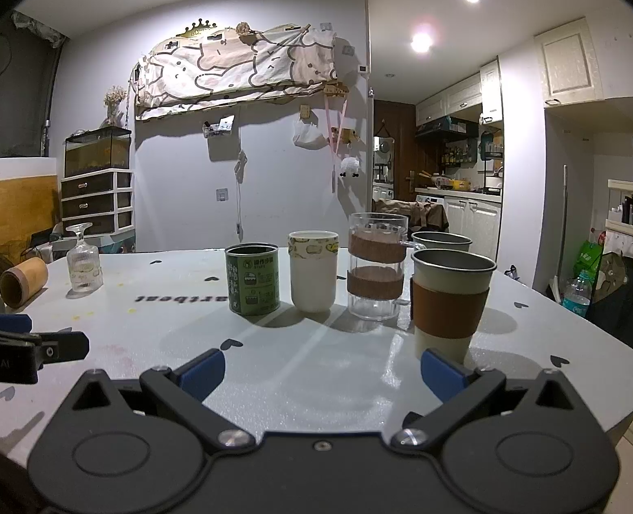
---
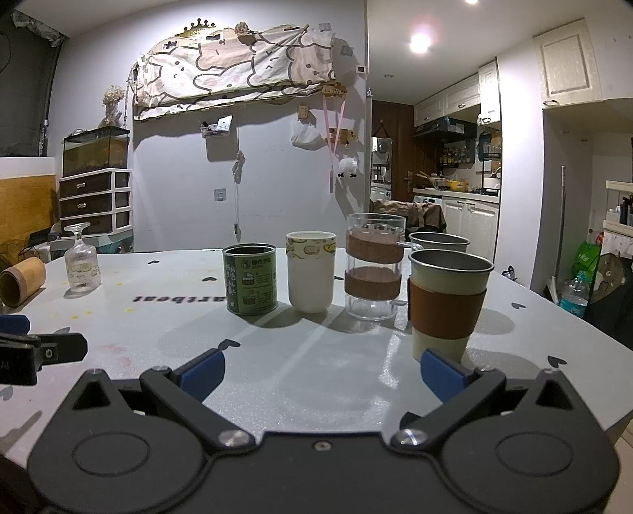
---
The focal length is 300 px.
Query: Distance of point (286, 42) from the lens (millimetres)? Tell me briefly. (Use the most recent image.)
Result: The depth is 1133 millimetres.
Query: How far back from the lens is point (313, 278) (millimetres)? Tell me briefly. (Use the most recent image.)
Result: Its depth is about 374 millimetres.
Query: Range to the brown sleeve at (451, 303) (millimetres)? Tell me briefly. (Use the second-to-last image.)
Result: Roughly 236 millimetres from the viewpoint.
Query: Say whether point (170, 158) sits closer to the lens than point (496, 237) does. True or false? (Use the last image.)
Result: True
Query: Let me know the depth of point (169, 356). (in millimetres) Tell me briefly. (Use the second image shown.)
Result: The depth is 277 millimetres.
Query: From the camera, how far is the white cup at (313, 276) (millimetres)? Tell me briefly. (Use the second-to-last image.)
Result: Roughly 372 millimetres from the viewpoint.
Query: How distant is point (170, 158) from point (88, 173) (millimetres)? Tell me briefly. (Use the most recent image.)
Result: About 400 millimetres apart.
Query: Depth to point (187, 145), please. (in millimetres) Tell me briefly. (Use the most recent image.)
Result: The camera is 1230 millimetres from point (187, 145).
